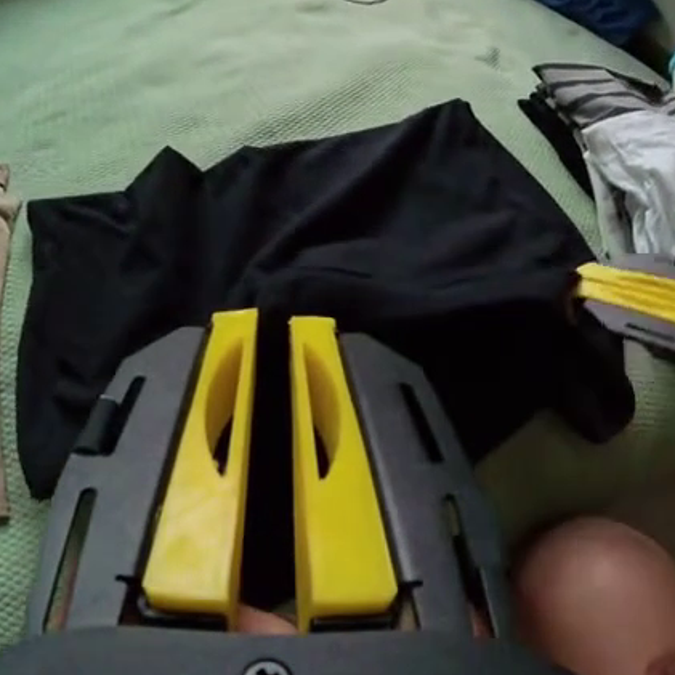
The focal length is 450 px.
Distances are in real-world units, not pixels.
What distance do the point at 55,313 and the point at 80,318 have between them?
24 millimetres

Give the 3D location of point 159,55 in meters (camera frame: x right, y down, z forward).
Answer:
(-0.278, -0.467, 0.619)

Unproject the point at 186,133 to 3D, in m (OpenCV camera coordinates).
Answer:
(-0.179, -0.252, 0.501)

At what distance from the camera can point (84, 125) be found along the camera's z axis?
493 mm

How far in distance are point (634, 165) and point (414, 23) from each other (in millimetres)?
635

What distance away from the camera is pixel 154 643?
47mm

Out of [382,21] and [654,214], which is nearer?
[654,214]

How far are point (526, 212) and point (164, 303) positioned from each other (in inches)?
15.91

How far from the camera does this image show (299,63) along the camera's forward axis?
2.089 ft

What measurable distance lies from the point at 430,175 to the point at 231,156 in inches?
8.94

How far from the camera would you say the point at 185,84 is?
1.865ft

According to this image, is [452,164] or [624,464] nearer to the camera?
[624,464]

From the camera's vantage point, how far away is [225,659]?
4.8cm

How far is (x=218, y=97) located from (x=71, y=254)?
0.323m

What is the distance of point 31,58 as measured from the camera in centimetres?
60.6

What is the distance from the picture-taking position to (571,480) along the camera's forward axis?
1.145 feet

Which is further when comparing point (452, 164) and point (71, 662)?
point (452, 164)

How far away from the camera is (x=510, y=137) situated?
0.590m

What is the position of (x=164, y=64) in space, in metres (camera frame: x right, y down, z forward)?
(-0.260, -0.433, 0.601)

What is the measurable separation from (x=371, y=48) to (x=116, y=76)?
1.410 feet

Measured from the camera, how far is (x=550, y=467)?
1.149 ft

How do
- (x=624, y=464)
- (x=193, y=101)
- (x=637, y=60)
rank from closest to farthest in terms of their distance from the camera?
(x=624, y=464)
(x=193, y=101)
(x=637, y=60)

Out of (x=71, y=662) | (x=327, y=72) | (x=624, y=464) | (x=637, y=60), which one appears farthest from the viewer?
(x=637, y=60)
